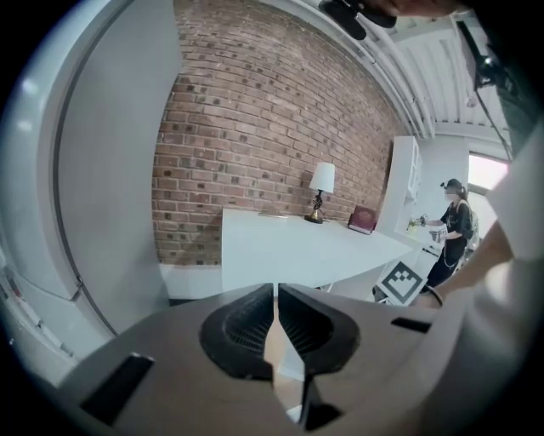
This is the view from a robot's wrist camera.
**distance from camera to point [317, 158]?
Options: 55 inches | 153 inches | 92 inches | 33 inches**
33 inches

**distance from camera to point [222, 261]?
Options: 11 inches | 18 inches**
11 inches

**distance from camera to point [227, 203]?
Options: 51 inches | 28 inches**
28 inches

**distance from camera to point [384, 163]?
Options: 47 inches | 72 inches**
47 inches

